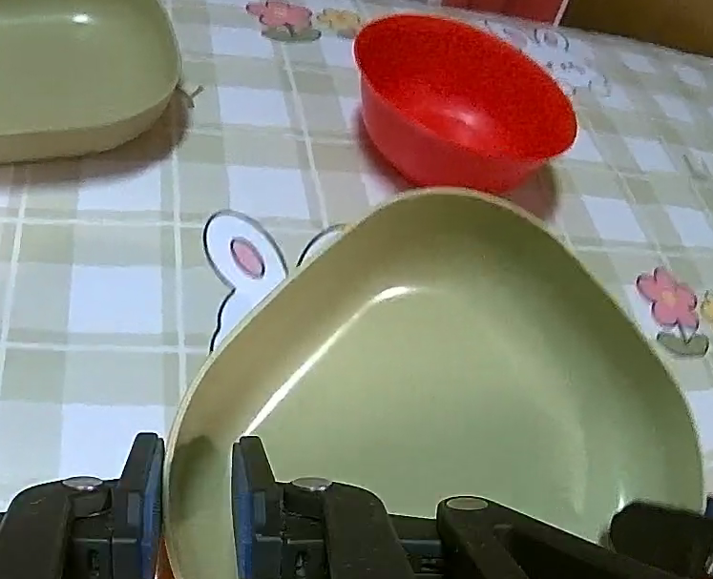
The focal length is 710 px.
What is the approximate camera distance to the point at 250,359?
0.161 meters

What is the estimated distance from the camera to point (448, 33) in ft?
1.211

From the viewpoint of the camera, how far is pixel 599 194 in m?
0.395

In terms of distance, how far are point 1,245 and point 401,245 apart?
16.9 cm

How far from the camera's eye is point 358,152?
0.354 m

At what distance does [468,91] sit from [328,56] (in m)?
0.085

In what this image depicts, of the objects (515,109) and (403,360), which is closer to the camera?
(403,360)

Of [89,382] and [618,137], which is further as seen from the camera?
[618,137]

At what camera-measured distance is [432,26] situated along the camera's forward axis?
0.366 metres

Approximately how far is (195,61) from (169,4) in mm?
67

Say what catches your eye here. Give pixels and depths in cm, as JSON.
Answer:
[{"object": "green square plate", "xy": [446, 363], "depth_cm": 18.4}]

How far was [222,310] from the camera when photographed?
27.1 cm

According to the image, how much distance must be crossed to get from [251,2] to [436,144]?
7.81 inches

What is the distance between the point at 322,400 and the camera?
169 mm

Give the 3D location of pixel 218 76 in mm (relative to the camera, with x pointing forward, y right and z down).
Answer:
(364, -71, -113)

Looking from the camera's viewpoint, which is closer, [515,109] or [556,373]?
[556,373]

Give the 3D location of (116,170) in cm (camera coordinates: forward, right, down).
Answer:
(30.1, -10.5, -5.3)

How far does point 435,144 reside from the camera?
0.996 ft
